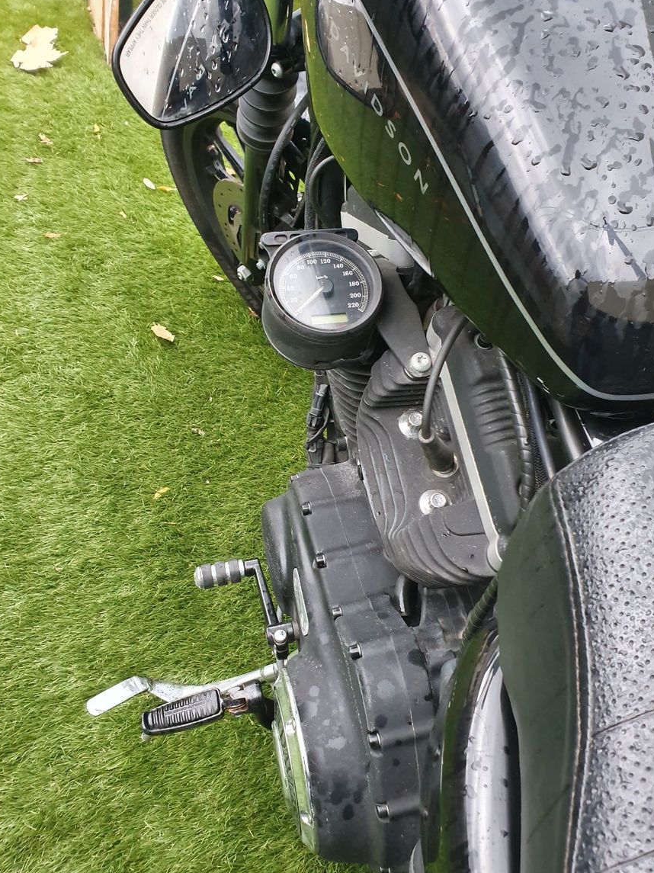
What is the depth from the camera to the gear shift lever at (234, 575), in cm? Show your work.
Opposite edges: (195, 568), (289, 654)
Actual size across the view: about 15.5 cm
Size in pixels = sqrt((289 - 195)^2 + (654 - 568)^2) = 127 px
Focal length: about 730 px
Distance from the camera = focal length * actual size / size in pixels = 730 * 15.5 / 127 = 89.1 cm
